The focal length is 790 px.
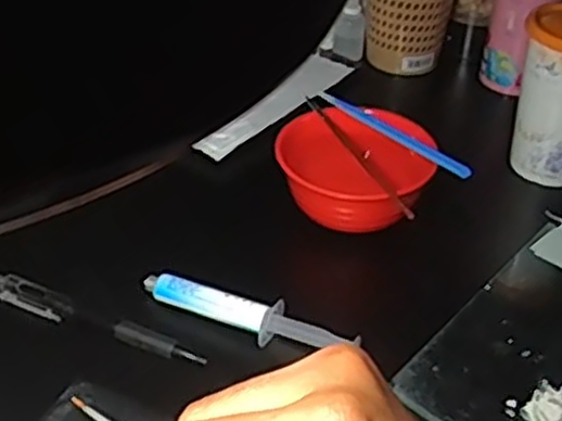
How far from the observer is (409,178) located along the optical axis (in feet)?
1.798

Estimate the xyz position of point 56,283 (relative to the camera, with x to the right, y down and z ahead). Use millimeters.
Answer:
(-135, 43, 497)

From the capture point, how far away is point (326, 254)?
59.9 centimetres

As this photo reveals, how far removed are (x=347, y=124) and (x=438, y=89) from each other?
265 mm

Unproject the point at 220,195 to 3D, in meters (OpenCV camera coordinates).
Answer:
(-0.046, -0.012, 0.615)

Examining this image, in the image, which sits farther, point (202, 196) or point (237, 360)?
point (202, 196)

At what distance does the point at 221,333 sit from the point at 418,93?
451 millimetres

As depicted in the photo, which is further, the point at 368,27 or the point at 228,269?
the point at 368,27

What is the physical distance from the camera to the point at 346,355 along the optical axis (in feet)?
0.855

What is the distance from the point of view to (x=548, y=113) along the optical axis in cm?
56.3

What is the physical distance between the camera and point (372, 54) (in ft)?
2.457

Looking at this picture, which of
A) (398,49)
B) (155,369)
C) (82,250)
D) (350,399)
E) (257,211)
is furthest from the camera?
(398,49)

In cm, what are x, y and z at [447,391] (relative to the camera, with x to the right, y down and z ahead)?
(9.2, 9.9, 44.2)

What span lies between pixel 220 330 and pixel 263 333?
0.088 feet

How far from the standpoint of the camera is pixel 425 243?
58.0 cm

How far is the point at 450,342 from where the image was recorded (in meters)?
0.467

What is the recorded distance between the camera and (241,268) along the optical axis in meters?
0.618

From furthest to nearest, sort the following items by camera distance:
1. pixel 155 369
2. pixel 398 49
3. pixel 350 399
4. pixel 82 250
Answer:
pixel 398 49 → pixel 82 250 → pixel 155 369 → pixel 350 399

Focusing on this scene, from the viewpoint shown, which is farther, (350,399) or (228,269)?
(228,269)

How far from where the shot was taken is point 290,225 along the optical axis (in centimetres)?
60.4

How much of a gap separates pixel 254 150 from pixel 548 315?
245mm

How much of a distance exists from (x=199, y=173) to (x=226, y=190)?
2.5cm

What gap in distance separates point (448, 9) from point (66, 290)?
0.426 meters
